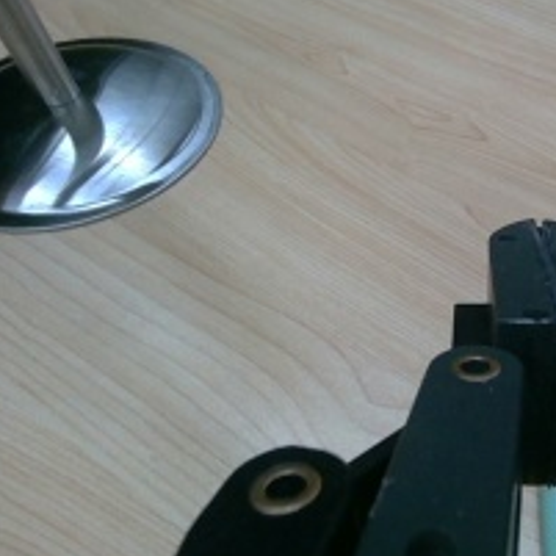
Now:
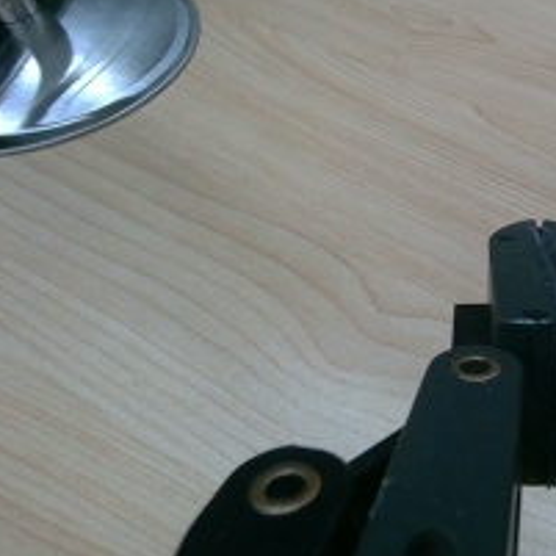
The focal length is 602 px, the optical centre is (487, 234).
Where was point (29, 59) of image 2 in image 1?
[64, 138]
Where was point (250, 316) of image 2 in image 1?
[255, 401]
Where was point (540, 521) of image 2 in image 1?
out of view
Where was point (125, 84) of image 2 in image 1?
[152, 167]
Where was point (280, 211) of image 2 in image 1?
[286, 300]
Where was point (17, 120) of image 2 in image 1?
[55, 198]
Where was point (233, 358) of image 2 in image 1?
[239, 439]
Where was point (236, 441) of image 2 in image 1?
hidden
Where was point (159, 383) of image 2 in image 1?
[174, 460]
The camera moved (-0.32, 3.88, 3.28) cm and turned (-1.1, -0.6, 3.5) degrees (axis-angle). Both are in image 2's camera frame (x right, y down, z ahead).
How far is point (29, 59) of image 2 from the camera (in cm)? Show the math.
Same point in image 1: (64, 138)
Lens distortion: too large to triangulate
Estimated depth ≈ 27.4 cm
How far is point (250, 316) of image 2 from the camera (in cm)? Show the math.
Same point in image 1: (255, 401)
Lens distortion: small
Without the rotation = (255, 401) rotated by (1.1, 0.6, -3.5) degrees = (274, 402)
Disparity in y = 402 - 316 = 86 px
Pixels from centre = 402 - 234 = 168 px
Depth = (focal length × move down - pixels from centre × move ahead) / disparity = (602 × 3.88 - 168 × 3.28) / 86 = (2335.76 - 551.04) / 86 = 1784.72 / 86 = 20.8 cm
